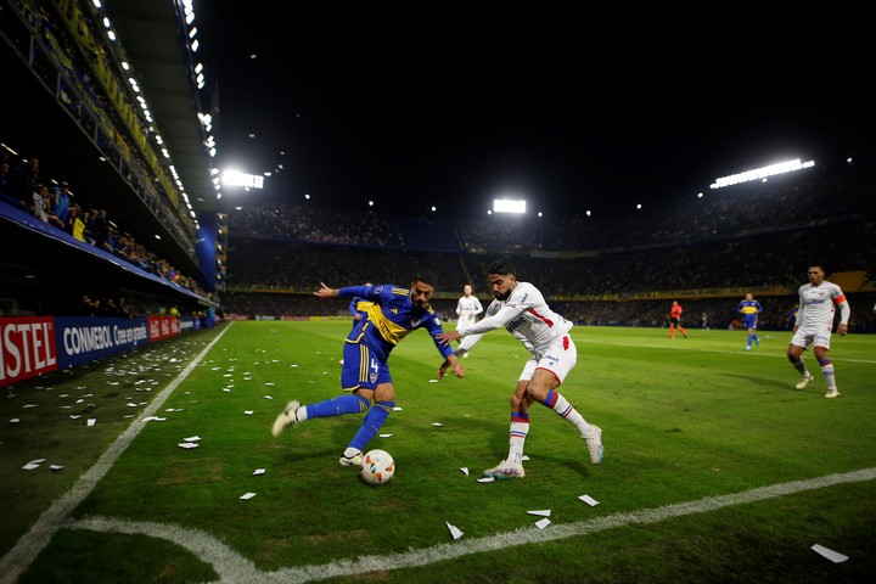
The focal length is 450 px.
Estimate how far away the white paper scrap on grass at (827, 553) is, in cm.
287.9
